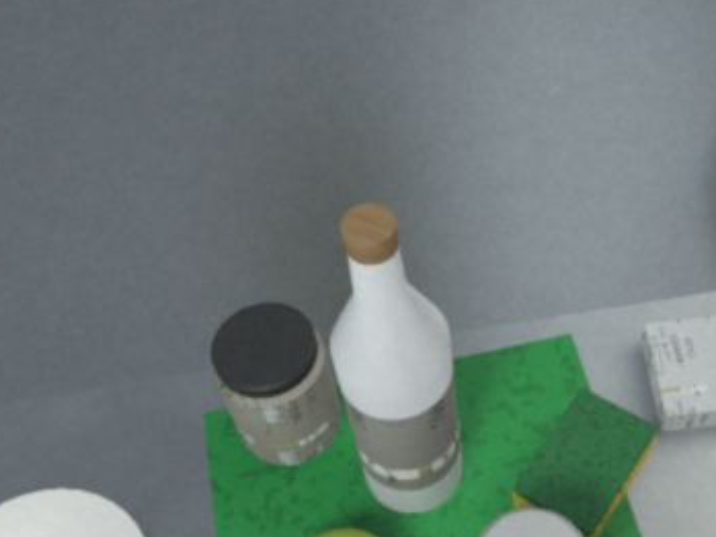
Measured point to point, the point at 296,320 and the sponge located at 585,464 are 0.239 m apart.
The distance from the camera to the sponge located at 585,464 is 0.748 m.
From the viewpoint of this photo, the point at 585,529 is 0.718 m away.
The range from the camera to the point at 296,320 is 0.753 m.
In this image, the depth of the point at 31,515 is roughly 0.803 m.
